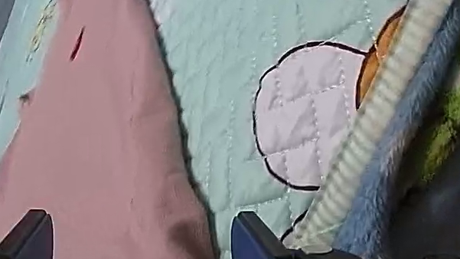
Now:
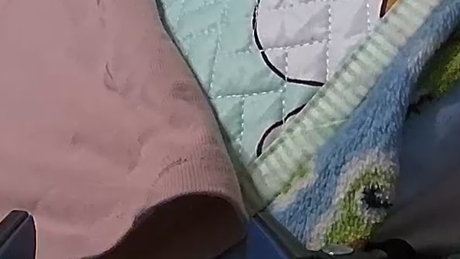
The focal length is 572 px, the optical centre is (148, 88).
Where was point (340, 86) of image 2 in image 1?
[333, 189]
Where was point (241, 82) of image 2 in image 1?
[252, 192]
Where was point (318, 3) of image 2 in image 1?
[302, 99]
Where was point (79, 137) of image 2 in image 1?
[141, 255]
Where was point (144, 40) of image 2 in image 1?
[168, 161]
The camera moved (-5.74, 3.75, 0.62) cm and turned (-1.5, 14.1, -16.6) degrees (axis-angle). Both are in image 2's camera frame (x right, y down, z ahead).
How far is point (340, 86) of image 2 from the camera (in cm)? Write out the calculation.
In image 1: (333, 189)
Lens distortion: too large to triangulate
Depth ≈ 17.6 cm
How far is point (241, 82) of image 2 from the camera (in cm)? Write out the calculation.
In image 1: (252, 192)
Lens distortion: small
Corrected for the turn = (252, 192) rotated by (1.5, -14.1, 16.6) degrees = (80, 181)
Parallax in x = 80 - 241 = -161 px
Pixels from centre = 80 - 148 = -68 px
Depth = (focal length × move right - pixels from centre × move ahead) / parallax = (572 × (-5.74) - (-68) × 0.62) / (-161) = (-3283.28 - (-42.16)) / (-161) = -3241.12 / (-161) = 20.1 cm
